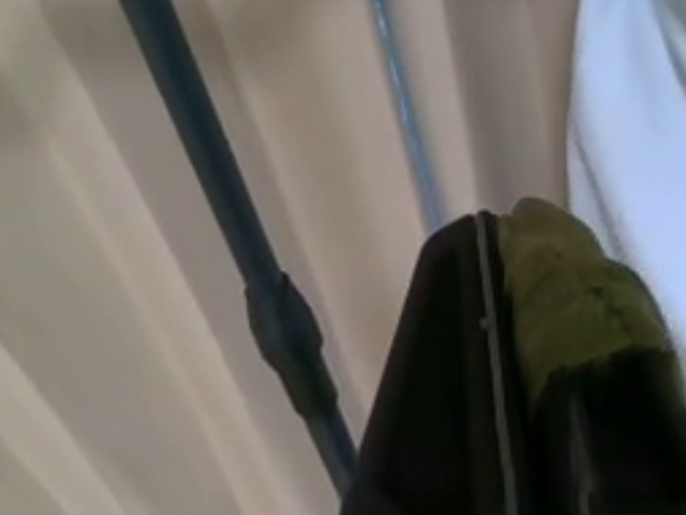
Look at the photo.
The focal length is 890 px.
Which one is less deep in the scene, pixel x=245, y=17 or pixel x=307, y=226? Reply in plain English.
Answer:
Pretty sure it's pixel x=245, y=17.
What's the z-distance of pixel x=253, y=464 from the camera, in mm? Reply in plain English.
Answer:
It's 897 millimeters away.
For the log: distance between pixel x=245, y=17 and pixel x=101, y=204, in mm? Reply in plain English.
Answer:
Close to 180 millimeters.
How far are pixel x=307, y=226 and pixel x=253, y=464 from each other, in mm? Reply in plain English.
Answer:
317 millimeters or so.
